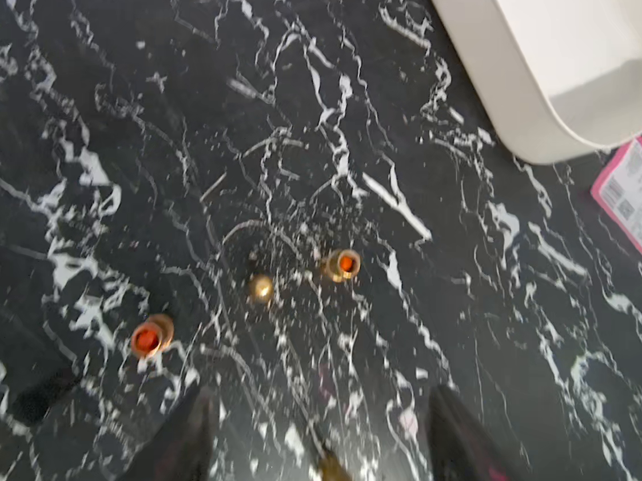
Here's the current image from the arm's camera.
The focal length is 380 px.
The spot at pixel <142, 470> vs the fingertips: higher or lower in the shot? lower
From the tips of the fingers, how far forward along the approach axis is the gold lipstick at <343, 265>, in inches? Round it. 6 inches
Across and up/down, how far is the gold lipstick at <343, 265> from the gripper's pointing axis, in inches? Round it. right 1 inch and down 3 inches
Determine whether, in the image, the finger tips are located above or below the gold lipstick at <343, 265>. below
